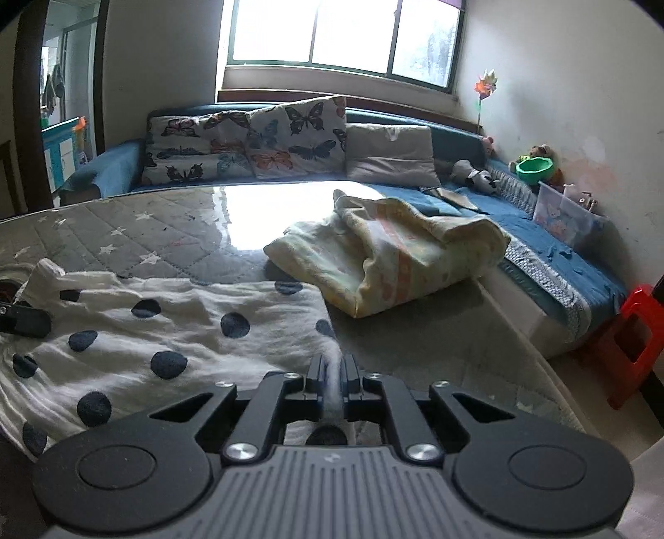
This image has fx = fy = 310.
Locate a crumpled yellow garment and estimate the distance from the camera (centimetres). (385, 253), 25 cm
What's the distance to the blue sofa seen at (518, 216) from the camera position? Roughly is fine. 147 cm
How much distance separates the camera from the grey quilted table cover seen at (137, 231)? Roughly is fine. 32 cm
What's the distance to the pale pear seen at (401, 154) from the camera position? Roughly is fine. no pale pear in this image
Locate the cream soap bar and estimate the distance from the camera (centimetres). not found
